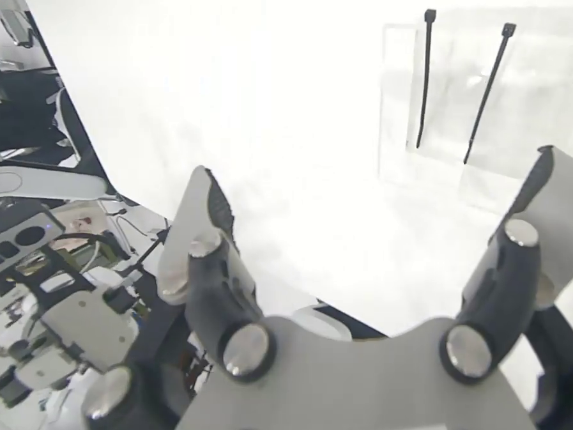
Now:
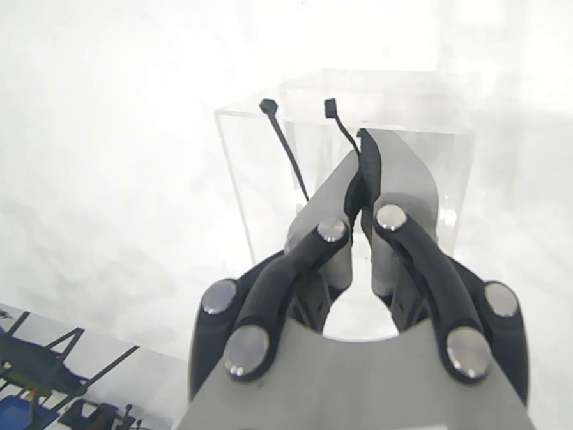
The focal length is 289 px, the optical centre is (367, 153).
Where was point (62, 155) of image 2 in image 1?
[233, 86]
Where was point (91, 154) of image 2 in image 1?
[254, 84]
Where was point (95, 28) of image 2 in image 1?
out of view
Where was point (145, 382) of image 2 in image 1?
hidden
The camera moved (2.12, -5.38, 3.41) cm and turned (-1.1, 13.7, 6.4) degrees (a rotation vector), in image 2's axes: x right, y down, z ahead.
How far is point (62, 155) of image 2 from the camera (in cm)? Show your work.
Match in image 1: (233, 86)
Lens distortion: too large to triangulate
Depth by eye ~ 20.3 cm
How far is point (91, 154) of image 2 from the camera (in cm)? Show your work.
Match in image 1: (254, 84)
Lens distortion: too large to triangulate
Depth by eye ~ 19.6 cm
